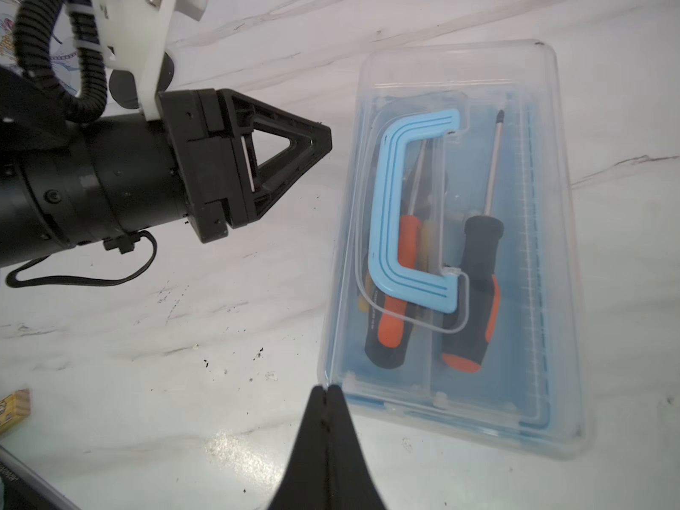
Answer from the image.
The straight-line distance between the blue C-shaped handle at column 386, row 211 and the point at column 51, row 336 is 44.2 centimeters.
Of the point at column 96, row 411 and the blue C-shaped handle at column 386, row 211, the one nearer the lens is the blue C-shaped handle at column 386, row 211.
Of the point at column 602, row 292 and the point at column 151, row 292, the one with the larger depth is the point at column 151, row 292.
Along the camera's viewing axis, the point at column 625, row 285 is 27.0 centimeters out.
In this image, the depth of the point at column 513, row 32 is roughly 36.3 centimeters.
The picture puts the point at column 51, row 336 at a depth of 34.5 centimeters.
